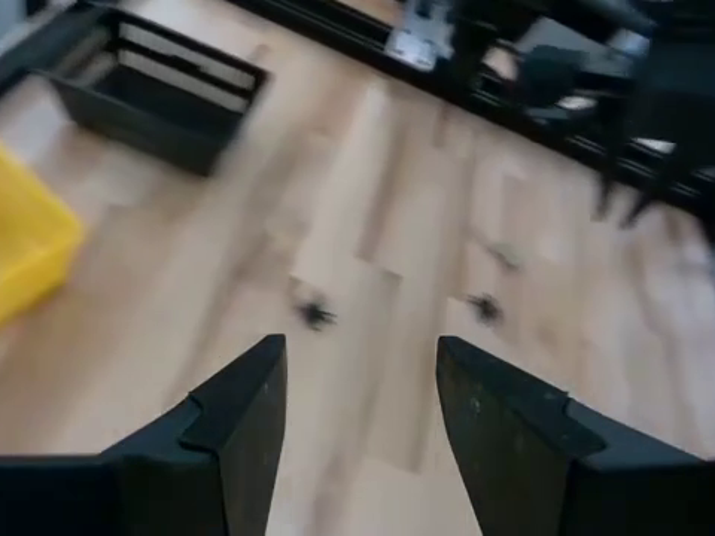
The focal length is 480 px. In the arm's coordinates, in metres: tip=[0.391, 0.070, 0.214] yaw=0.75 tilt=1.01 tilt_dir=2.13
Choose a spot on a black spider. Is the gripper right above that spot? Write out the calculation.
Black spider: at (486, 305)
Spot straight below the gripper: (232, 518)
Offset right in the image ≈ 0.202 m
Offset up in the image ≈ 0.176 m
Image right, in the arm's axes = (cos(yaw), sin(yaw)) = (cos(0.75), sin(0.75)) = (0.732, 0.682)
Image up, in the arm's axes = (-sin(yaw), cos(yaw)) = (-0.682, 0.732)
Move = offset right · image right + offset up · image up = 0.202 · (0.732, 0.682) + 0.176 · (-0.682, 0.732) = (0.028, 0.267) m
Target = tip + move = (0.391, 0.070) + (0.028, 0.267) = (0.419, 0.337) m
Length of the move = √(0.028² + 0.267²) = 0.268 m
Lined up (within 0.02 m)? 0.268 ≥ 0.02, so no
